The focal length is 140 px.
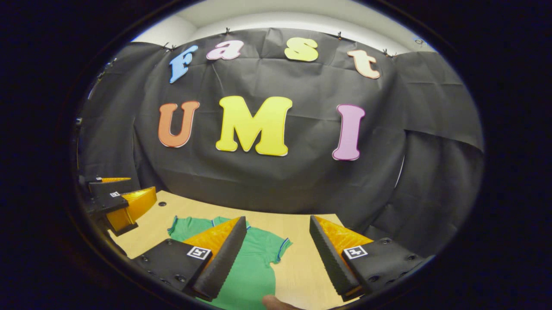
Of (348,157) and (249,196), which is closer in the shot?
(348,157)

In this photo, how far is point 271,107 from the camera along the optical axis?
602mm

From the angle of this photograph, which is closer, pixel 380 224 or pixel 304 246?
pixel 304 246

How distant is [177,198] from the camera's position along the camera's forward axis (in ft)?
2.152

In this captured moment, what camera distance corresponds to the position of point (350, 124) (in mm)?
594

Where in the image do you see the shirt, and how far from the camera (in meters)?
(254, 262), 0.338 meters

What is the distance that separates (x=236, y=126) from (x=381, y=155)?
31.22 inches

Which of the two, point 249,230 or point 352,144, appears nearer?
point 249,230

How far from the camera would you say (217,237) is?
0.092m

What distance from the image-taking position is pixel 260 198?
689 mm

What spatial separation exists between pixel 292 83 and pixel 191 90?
21.98 inches

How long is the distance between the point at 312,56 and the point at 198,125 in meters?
0.771

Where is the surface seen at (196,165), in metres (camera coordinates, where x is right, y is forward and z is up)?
(-0.430, 0.647, -0.042)

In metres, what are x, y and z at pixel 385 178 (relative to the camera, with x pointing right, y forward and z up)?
(0.649, 0.631, -0.129)

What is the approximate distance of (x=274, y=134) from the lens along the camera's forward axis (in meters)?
0.620

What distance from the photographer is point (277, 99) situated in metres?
0.596

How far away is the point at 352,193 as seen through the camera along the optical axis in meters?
0.669

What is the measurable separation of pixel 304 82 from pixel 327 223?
0.700m
